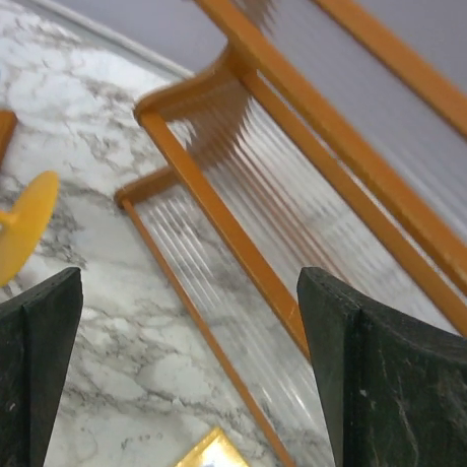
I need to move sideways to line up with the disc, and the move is 9.6cm left.
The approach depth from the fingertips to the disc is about 4.9cm.
